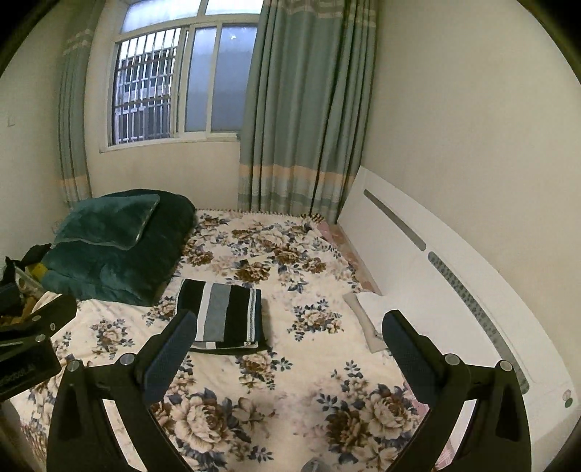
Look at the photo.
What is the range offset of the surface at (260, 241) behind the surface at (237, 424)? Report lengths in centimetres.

Behind the surface at (237, 424), at a greater camera distance, sits the surface at (260, 241), by 72.4 centimetres.

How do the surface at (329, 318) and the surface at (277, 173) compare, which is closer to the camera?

Weighing the surface at (329, 318) against the surface at (277, 173) for camera distance, the nearer is the surface at (329, 318).

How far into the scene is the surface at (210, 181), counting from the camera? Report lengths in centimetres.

Relative to the camera, the surface at (210, 181) sits at a depth of 146.8 centimetres.

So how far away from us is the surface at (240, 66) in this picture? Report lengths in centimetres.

From the viewpoint of this photo, the surface at (240, 66) is 111.6 centimetres away.

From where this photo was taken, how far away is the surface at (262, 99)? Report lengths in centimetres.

The camera depth at the surface at (262, 99) is 111.9 centimetres.

